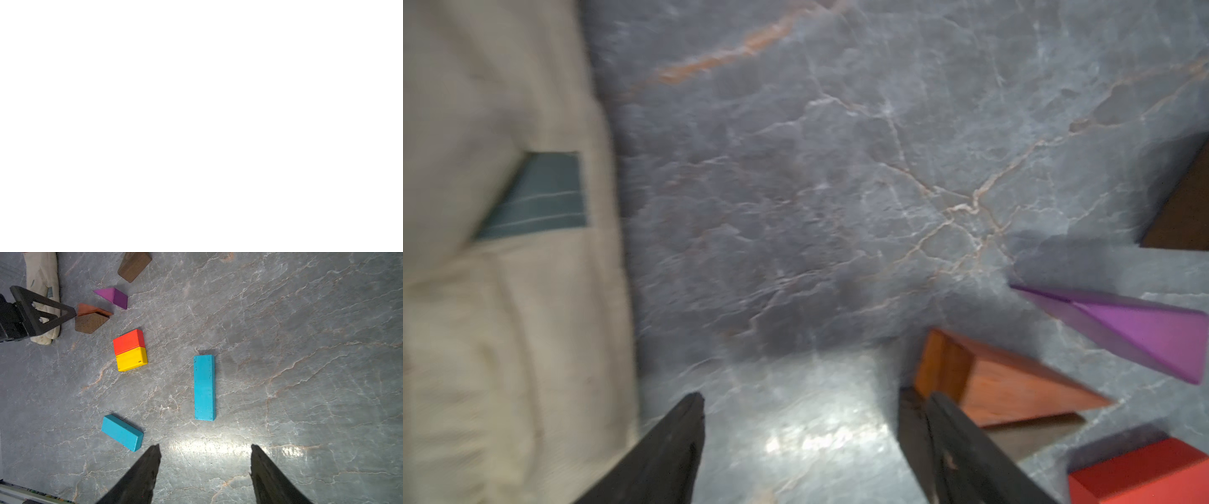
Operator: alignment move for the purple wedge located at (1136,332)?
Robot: Move the gripper 11.7 cm to the right and 1.7 cm up.
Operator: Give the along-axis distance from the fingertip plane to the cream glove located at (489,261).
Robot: About 1.8 cm.
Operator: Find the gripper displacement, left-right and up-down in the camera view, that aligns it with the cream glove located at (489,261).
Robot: It needs 10.4 cm to the left and 4.3 cm up.
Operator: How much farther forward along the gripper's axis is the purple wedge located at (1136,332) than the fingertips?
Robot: 1.5 cm or so.
